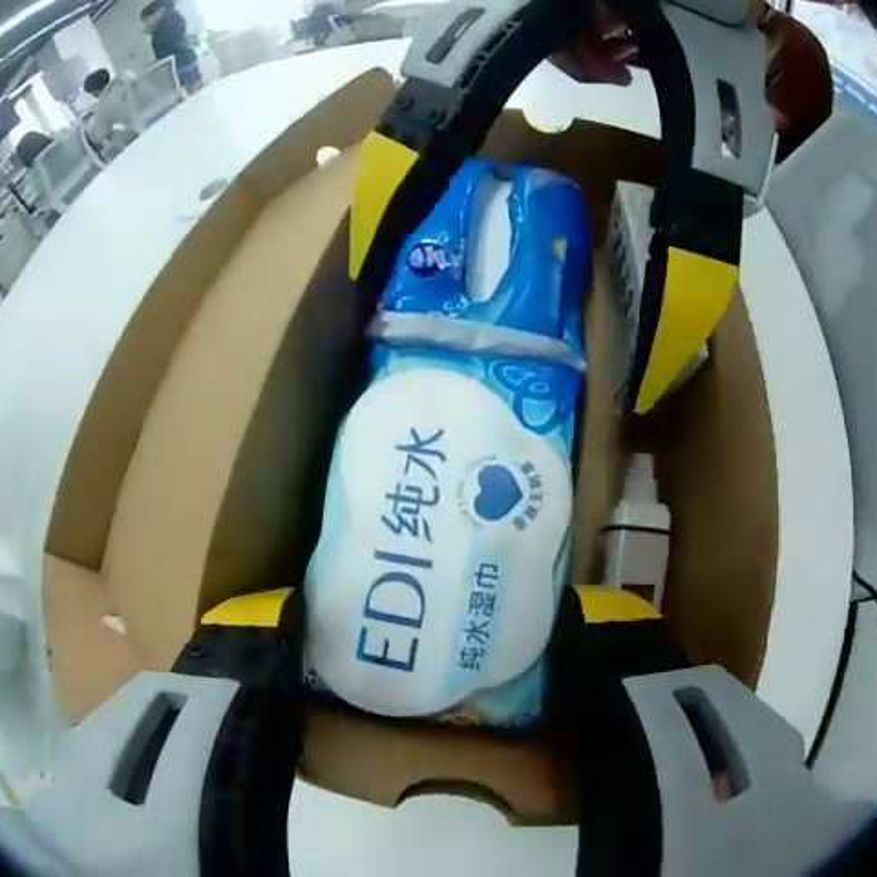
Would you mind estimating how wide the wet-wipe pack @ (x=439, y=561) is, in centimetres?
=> 7.3 centimeters.
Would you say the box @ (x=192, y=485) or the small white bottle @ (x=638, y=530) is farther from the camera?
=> The small white bottle.
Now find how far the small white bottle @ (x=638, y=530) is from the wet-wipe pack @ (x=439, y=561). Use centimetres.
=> 8.5 centimeters.
